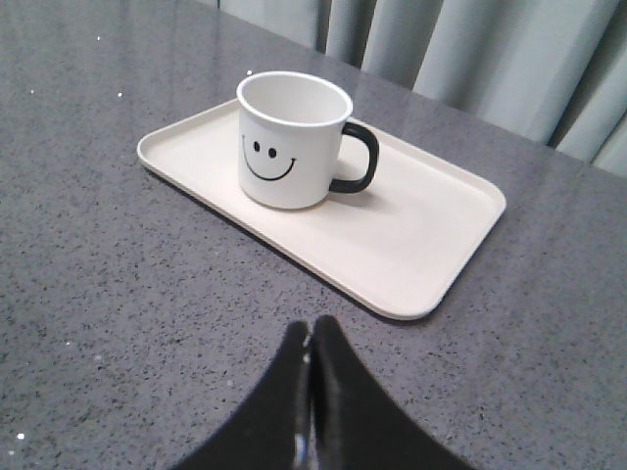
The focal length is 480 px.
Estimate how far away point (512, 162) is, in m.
0.550
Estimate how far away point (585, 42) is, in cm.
52.2
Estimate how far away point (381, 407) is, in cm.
7.5
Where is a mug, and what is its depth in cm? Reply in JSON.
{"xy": [295, 113], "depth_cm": 44.2}
